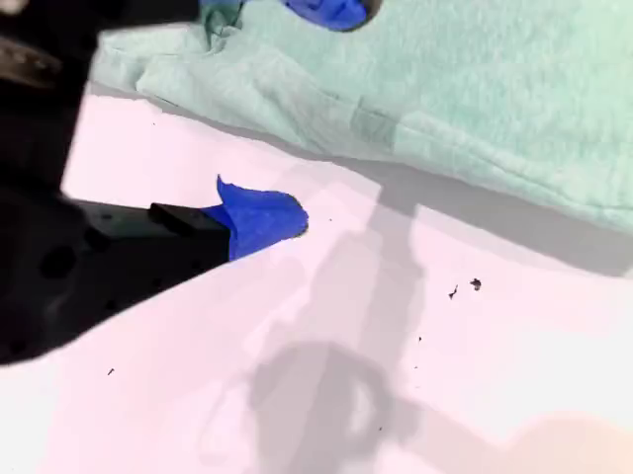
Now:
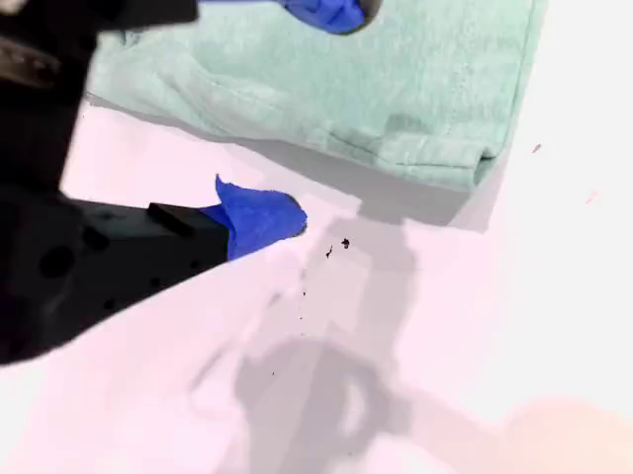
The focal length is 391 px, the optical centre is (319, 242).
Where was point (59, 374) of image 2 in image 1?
[119, 410]
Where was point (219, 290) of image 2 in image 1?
[309, 335]
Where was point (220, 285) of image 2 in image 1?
[310, 329]
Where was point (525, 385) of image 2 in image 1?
out of view
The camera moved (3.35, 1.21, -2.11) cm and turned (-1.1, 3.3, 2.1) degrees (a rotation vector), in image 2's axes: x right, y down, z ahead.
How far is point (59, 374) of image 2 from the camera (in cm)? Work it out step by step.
Match in image 1: (119, 410)
Lens distortion: small
Without the rotation = (119, 410) rotated by (1.1, -3.3, -2.1) degrees = (98, 414)
Parallax in y = 414 - 374 = 40 px
Pixels from centre = 414 - 242 = 172 px
Depth = (focal length * move down - pixels from centre * move ahead) / parallax = (391 * 1.21 - 172 * (-2.11)) / 40 = (473.11 - (-362.92)) / 40 = 836.03 / 40 = 20.9 cm
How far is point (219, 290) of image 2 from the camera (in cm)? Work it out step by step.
Match in image 1: (309, 335)
Lens distortion: small
Without the rotation = (309, 335) rotated by (1.1, -3.3, -2.1) degrees = (290, 328)
Parallax in x = 290 - 219 = 71 px
Pixels from centre = 290 - 319 = -29 px
Depth = (focal length * move right - pixels from centre * move ahead) / parallax = (391 * 3.35 - (-29) * (-2.11)) / 71 = (1309.85 - 61.19) / 71 = 1248.66 / 71 = 17.6 cm
